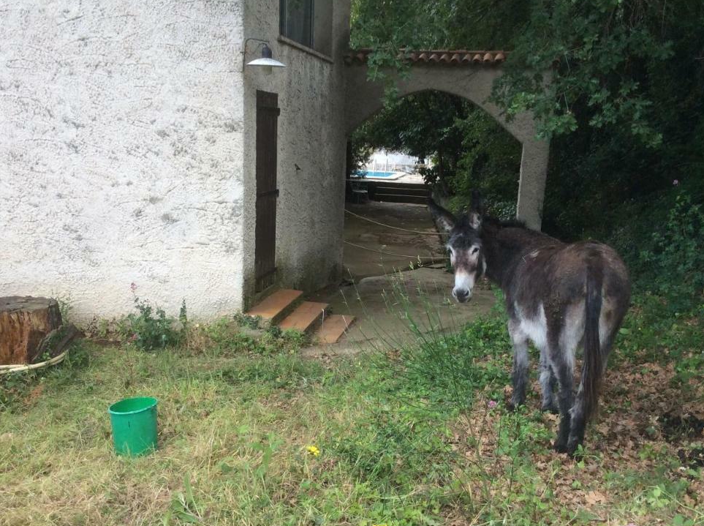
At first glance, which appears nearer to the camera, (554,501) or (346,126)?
(554,501)

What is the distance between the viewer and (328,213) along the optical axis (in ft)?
30.4

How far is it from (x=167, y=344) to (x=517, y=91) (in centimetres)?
455

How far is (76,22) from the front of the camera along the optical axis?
236 inches

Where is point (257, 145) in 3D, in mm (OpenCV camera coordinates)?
(-988, -1235, 6470)

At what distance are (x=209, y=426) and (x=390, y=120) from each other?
17.3 metres

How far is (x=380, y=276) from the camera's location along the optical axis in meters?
10.4

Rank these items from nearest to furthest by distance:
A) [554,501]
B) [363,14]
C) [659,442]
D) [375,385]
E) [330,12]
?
[554,501] < [659,442] < [375,385] < [363,14] < [330,12]

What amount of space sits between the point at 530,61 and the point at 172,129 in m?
3.60

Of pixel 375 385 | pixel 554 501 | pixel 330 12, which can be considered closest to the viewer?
pixel 554 501

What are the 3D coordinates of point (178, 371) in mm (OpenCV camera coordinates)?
(-1484, 929, 5263)

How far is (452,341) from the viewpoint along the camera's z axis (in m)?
5.52

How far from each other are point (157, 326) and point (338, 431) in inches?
112

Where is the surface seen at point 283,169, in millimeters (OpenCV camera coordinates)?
(-817, -1116, 7338)

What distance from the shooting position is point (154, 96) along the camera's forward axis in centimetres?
602

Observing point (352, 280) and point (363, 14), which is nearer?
point (363, 14)

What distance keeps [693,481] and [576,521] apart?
88 centimetres

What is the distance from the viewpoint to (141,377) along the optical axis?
515cm

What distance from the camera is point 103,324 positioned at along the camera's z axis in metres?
6.36

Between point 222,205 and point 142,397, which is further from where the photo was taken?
point 222,205

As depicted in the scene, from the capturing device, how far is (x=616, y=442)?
3.90m

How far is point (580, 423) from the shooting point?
3.62m

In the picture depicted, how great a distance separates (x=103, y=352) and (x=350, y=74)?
227 inches
